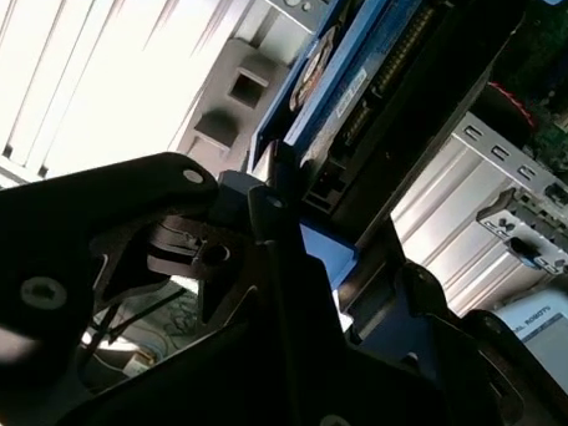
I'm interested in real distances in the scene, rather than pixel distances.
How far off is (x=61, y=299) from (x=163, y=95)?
1.425 feet

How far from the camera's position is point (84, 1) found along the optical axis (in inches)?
17.33

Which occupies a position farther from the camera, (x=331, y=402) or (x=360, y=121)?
(x=360, y=121)

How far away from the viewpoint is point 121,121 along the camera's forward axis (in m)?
0.491

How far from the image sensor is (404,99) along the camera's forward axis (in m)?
0.125

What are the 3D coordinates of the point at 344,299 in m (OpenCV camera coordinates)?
(0.017, 0.024, 0.136)

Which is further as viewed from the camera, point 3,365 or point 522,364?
point 522,364

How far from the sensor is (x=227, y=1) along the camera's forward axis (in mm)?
432

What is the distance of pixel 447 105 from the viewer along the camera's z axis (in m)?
0.124

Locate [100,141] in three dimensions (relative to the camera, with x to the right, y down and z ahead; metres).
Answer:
(-0.187, -0.073, 0.503)

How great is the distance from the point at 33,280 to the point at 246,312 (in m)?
0.039

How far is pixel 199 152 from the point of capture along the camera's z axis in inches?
19.31

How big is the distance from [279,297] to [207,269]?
0.031 meters

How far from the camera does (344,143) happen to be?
0.431 ft

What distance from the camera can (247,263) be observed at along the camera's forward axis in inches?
3.97

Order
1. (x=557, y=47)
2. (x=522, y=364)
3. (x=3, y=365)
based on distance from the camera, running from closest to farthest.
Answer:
(x=3, y=365) → (x=522, y=364) → (x=557, y=47)

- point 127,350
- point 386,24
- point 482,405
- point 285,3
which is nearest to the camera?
point 482,405

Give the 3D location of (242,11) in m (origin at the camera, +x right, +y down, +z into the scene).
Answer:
(-0.036, -0.176, 0.435)

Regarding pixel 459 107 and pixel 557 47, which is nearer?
pixel 459 107

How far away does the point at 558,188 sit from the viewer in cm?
30.5

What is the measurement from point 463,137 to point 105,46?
33.5cm

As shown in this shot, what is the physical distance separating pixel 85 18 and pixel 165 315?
1.335 m

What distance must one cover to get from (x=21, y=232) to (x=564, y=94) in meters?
0.465
